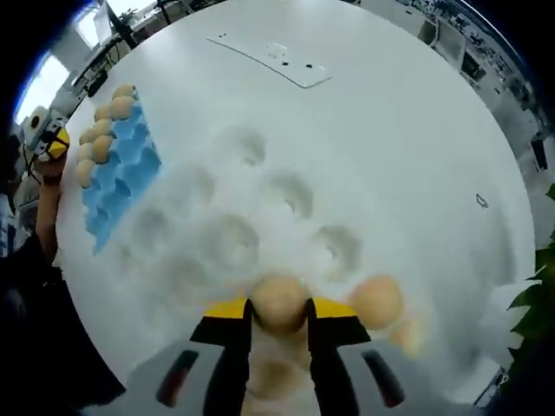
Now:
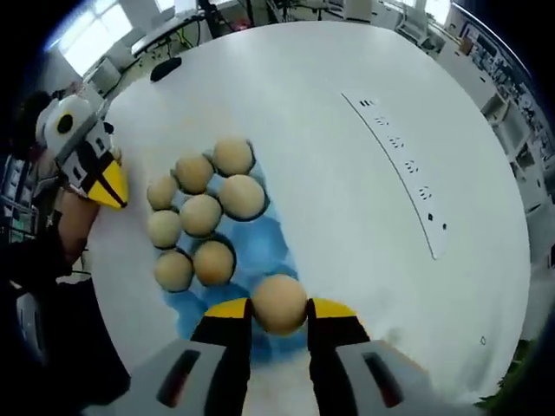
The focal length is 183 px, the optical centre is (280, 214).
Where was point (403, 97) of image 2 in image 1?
[308, 60]
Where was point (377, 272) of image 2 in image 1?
hidden
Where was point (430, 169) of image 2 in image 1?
[351, 131]
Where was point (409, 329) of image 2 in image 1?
hidden
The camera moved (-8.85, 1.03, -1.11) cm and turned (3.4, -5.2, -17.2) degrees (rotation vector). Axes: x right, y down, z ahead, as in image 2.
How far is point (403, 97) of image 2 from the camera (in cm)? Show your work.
Same point in image 1: (308, 60)
Lens distortion: too large to triangulate
Depth by eye ≈ 21.1 cm
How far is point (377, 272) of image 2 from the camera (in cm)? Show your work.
Same point in image 1: hidden, so can't triangulate
Depth by eye ≈ 14.5 cm
